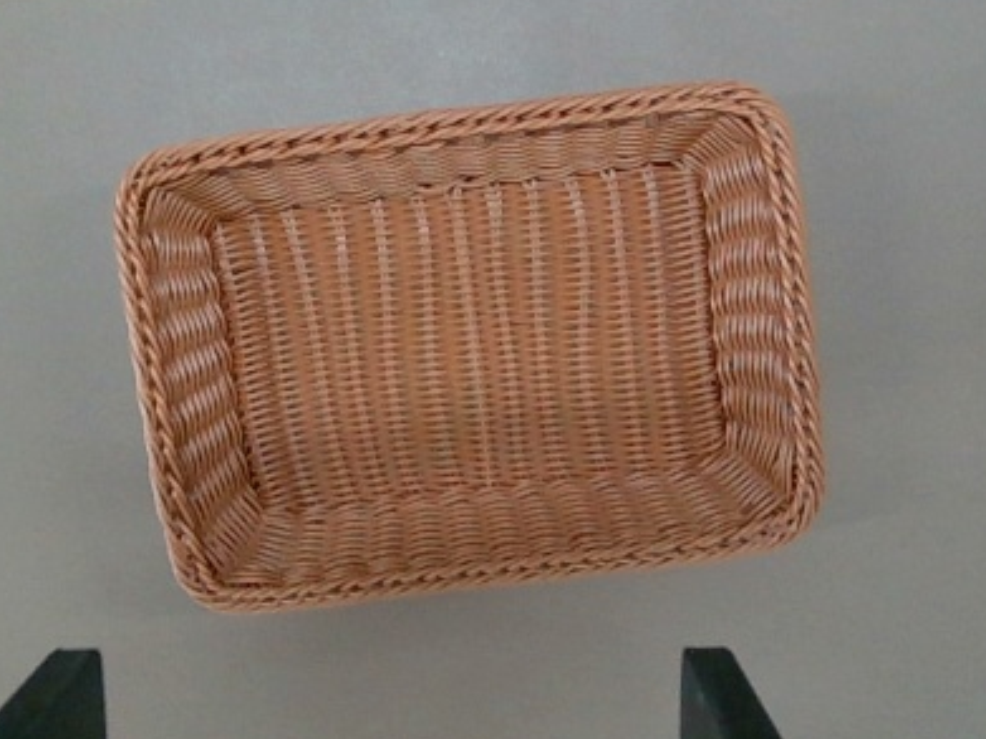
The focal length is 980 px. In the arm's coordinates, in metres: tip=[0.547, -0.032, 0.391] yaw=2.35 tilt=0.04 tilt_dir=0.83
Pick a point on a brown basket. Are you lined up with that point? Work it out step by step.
Brown basket: at (457, 346)
Where the gripper would land: (437, 326)
Gap right in the picture ≈ 0.011 m
Gap up in the picture ≈ -0.012 m
Picture right, in the arm's axes = (cos(yaw), sin(yaw)) = (cos(2.35), sin(2.35)) = (-0.703, 0.711)
Picture up, in the arm's axes = (-sin(yaw), cos(yaw)) = (-0.711, -0.703)
Move = gap right · picture right + gap up · picture up = 0.011 · (-0.703, 0.711) + (-0.012) · (-0.711, -0.703) = (0.001, 0.016) m
Goal = tip + move = (0.547, -0.032) + (0.001, 0.016) = (0.548, -0.016) m
Length of the move = √(0.001² + 0.016²) = 0.016 m
Lined up (within 0.02 m)? 0.016 < 0.02, so yes
